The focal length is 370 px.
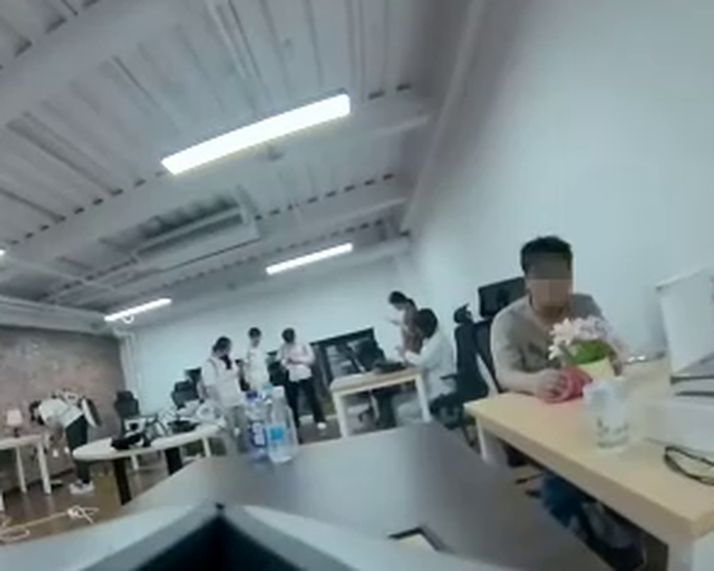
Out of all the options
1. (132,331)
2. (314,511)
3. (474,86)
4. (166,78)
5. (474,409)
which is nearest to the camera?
(314,511)

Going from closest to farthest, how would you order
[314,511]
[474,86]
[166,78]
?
[314,511] < [166,78] < [474,86]

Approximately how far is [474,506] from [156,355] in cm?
490.3

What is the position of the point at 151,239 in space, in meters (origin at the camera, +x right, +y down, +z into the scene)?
(-2.483, -0.625, 4.022)

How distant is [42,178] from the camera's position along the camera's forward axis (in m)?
2.32

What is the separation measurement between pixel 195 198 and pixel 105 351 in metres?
3.18

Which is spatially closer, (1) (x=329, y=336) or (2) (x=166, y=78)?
(2) (x=166, y=78)

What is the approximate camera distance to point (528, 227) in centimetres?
258.3

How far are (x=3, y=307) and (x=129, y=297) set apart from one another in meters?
1.75

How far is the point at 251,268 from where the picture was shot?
15.721 feet

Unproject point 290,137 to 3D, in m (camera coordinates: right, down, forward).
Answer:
(-0.541, -1.340, 3.187)

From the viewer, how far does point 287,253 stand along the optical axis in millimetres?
4947

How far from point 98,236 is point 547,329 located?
3.65m

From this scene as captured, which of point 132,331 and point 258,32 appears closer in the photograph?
point 258,32

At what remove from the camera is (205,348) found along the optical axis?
181.13 inches

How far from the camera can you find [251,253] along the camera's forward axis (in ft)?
15.65

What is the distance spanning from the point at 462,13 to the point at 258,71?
4.670 feet

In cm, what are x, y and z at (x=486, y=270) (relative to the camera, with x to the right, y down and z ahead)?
(116.7, -13.6, 343.2)

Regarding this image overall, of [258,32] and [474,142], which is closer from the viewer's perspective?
[258,32]

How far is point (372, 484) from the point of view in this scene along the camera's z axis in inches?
26.89

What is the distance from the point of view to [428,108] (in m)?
3.25

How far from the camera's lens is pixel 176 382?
14.470ft

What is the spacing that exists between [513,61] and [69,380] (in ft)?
19.51
